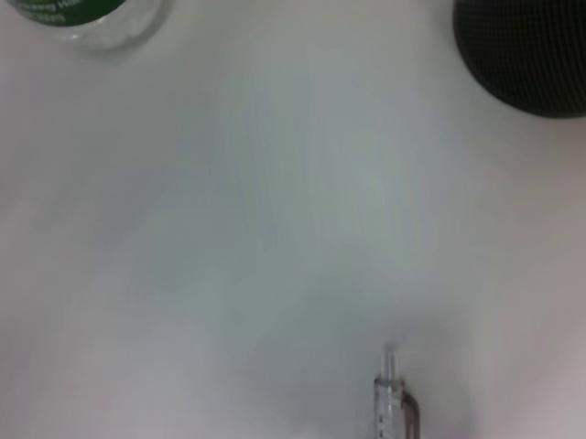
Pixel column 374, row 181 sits 20.8 centimetres from the camera.
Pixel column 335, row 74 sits 21.4 centimetres from the camera.
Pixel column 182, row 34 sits 22.1 centimetres from the camera.
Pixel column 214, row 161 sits 21.4 centimetres from the camera.
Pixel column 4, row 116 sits 22.3 centimetres from the camera.
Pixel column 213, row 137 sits 21.5 centimetres from the camera.
